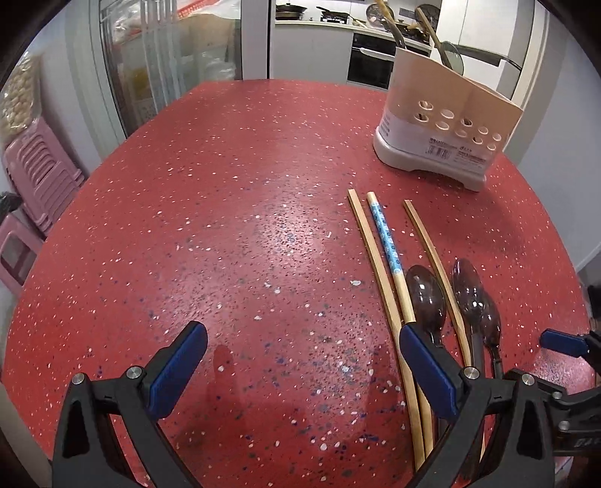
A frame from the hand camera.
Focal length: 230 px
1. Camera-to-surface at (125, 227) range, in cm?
17 cm
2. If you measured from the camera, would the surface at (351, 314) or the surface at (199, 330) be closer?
the surface at (199, 330)
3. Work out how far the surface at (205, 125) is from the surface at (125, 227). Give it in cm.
20 cm
